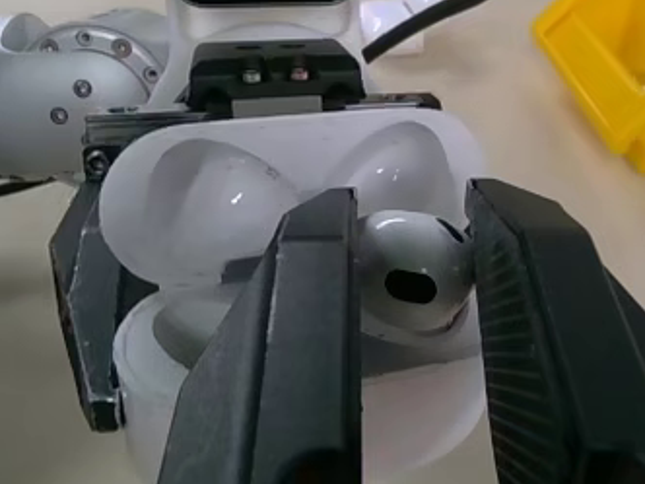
Euclidean the earbud seen at 412,267–the open case seen at 251,191 (cm) = 4.3
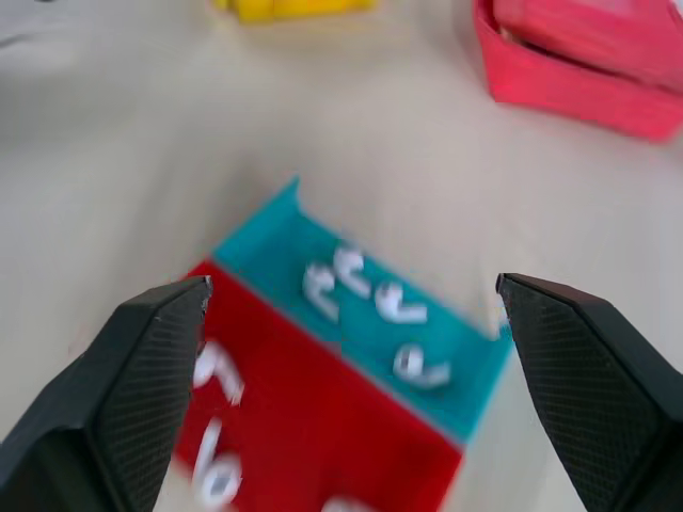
Euclidean the earbuds seen at 393,306–the spot at pixel 168,381 (cm) = 16.7
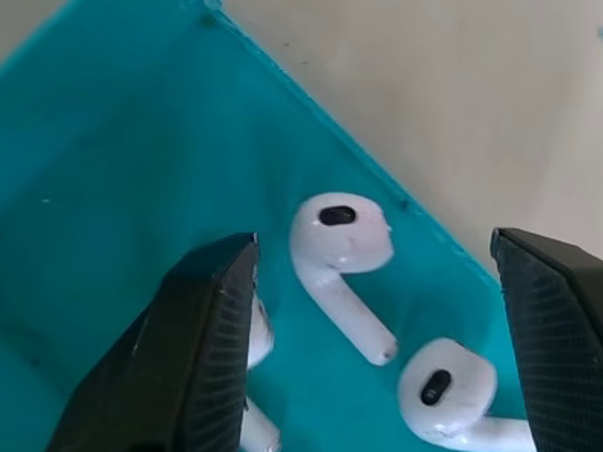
Euclidean the blue tray seen at 40,219–the spot at pixel 71,434 (cm) = 5.6
